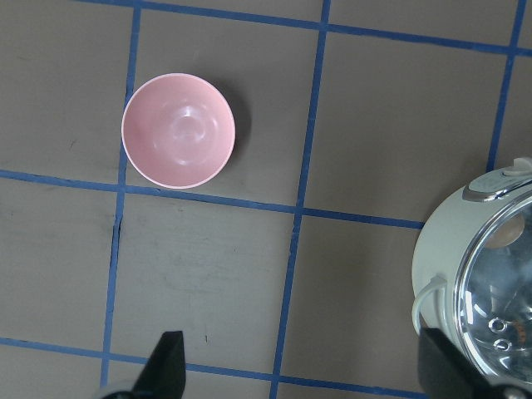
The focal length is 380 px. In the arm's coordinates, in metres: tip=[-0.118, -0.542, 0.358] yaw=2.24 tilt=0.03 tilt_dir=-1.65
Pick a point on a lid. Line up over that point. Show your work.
Lid: at (494, 293)
Going straight down, the gripper lands at: (284, 221)
Gap right in the picture ≈ 0.258 m
Gap up in the picture ≈ -0.084 m
Picture right, in the arm's axes = (cos(yaw), sin(yaw)) = (cos(2.24), sin(2.24)) = (-0.620, 0.784)
Picture up, in the arm's axes = (-sin(yaw), cos(yaw)) = (-0.784, -0.620)
Move = gap right × picture right + gap up × picture up = 0.258 × (-0.620, 0.784) + (-0.084) × (-0.784, -0.620) = (-0.094, 0.254) m
Target = tip + move = (-0.118, -0.542) + (-0.094, 0.254) = (-0.212, -0.288) m
Length of the move = √((-0.094)² + 0.254²) = 0.271 m
Lined up to begin with (within 0.02 m)? 0.271 ≥ 0.02, so no
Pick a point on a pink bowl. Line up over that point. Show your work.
Pink bowl: at (178, 122)
Going straight down, the gripper lands at: (284, 221)
Gap right in the picture ≈ -0.138 m
Gap up in the picture ≈ 0.131 m
Picture right, in the arm's axes = (cos(yaw), sin(yaw)) = (cos(2.24), sin(2.24)) = (-0.620, 0.784)
Picture up, in the arm's axes = (-sin(yaw), cos(yaw)) = (-0.784, -0.620)
Move = gap right × picture right + gap up × picture up = -0.138 × (-0.620, 0.784) + 0.131 × (-0.784, -0.620) = (-0.017, -0.189) m
Target = tip + move = (-0.118, -0.542) + (-0.017, -0.189) = (-0.135, -0.731) m
Length of the move = √((-0.017)² + (-0.189)²) = 0.190 m
Lined up to begin with (within 0.02 m)? 0.190 ≥ 0.02, so no
